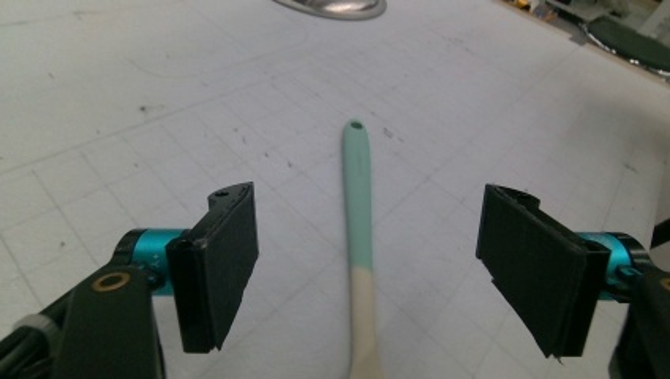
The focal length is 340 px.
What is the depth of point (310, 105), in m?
0.229
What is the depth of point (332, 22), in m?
0.320
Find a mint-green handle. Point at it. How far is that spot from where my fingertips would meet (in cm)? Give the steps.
Where the fingertips would meet: pixel (364, 212), depth ≈ 11.4 cm
Mint-green handle: pixel (356, 144), depth ≈ 20.4 cm
Forward = object depth - fingertip depth = 20.4 - 11.4 = 9.0 cm
Right of the fingertips ≈ 0.3 cm
Down from the fingertips ≈ -3.4 cm
Distance = √(forward² + right² + down²) = √(9.0² + 0.3² + (-3.4)²) = 9.6 cm
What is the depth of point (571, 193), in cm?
22.6
